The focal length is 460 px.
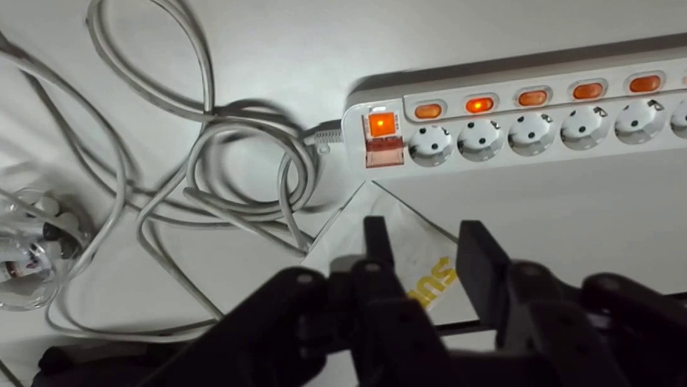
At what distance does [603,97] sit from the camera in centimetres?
37.8

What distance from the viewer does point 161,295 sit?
575 millimetres

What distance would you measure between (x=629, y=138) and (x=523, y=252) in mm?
160

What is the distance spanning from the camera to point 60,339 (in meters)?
0.63

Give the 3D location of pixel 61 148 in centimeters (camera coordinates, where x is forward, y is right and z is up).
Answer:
(47.8, -29.0, 4.7)

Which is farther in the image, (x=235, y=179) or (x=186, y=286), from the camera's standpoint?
(x=186, y=286)

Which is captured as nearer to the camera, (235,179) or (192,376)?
(192,376)

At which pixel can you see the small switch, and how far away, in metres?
(478, 105), 0.389 metres

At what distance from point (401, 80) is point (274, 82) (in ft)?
0.38

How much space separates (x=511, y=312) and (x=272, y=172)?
380 mm

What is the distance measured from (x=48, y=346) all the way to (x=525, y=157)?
657mm

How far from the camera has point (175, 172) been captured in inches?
19.05

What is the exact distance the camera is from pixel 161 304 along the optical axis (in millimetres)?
583

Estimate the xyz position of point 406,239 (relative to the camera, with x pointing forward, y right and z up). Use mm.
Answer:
(498, 67, -49)

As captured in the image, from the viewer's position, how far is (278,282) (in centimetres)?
11.8

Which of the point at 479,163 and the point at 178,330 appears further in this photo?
the point at 178,330

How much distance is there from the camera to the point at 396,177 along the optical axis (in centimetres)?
46.6

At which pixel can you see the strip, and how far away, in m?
(532, 136), 0.410 m

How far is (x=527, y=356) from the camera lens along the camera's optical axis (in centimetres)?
9.7
